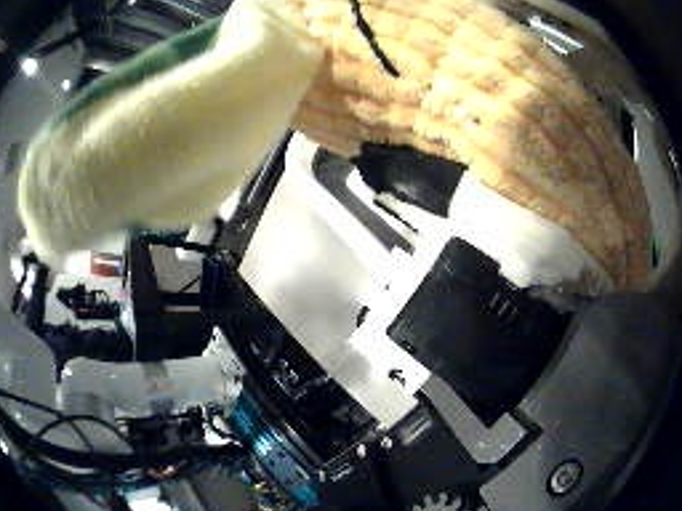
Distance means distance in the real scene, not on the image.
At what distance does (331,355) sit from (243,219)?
1.681m

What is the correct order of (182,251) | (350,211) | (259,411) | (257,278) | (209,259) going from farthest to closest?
(182,251) → (209,259) → (257,278) → (259,411) → (350,211)

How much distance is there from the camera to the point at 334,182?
28.6 cm

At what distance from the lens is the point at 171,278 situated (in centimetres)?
224.3

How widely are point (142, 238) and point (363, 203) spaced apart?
1172 mm

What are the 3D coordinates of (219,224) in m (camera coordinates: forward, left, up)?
(1.807, 1.217, 0.325)

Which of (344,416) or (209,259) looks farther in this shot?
(209,259)

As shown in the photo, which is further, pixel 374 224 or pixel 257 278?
pixel 257 278

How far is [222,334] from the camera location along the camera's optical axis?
0.359m

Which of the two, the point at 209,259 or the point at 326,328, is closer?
the point at 326,328

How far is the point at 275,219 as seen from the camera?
413mm

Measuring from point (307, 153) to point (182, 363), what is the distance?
42.8cm

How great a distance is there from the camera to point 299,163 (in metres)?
0.235

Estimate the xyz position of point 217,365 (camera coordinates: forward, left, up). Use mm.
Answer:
(324, 248, -223)

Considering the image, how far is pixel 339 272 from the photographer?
315mm

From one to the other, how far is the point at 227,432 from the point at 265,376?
0.215 meters

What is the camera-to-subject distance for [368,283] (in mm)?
289

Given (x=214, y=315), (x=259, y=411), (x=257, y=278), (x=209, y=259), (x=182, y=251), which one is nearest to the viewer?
(x=259, y=411)

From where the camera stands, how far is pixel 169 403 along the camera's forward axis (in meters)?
0.209

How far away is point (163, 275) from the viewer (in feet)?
7.218

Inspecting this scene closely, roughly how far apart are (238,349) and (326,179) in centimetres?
35.7

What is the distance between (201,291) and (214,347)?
3.597 feet

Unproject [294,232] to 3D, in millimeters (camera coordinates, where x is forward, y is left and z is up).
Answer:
(379, 89, 44)
